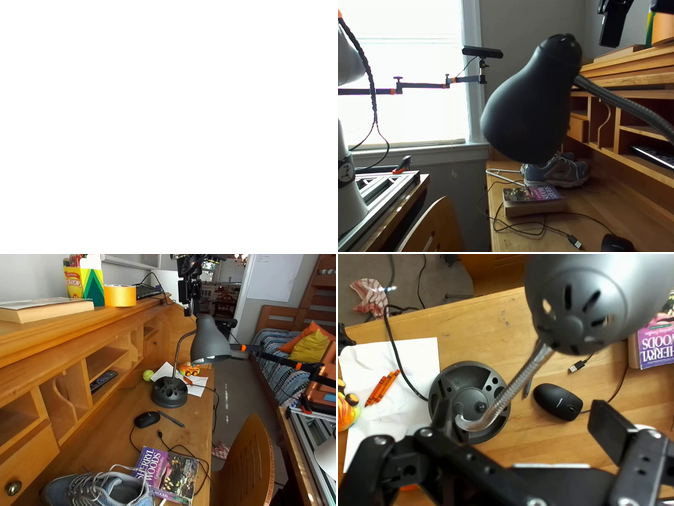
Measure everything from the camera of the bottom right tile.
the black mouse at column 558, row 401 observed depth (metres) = 0.527
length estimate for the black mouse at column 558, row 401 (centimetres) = 10.6
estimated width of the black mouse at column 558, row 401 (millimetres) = 60
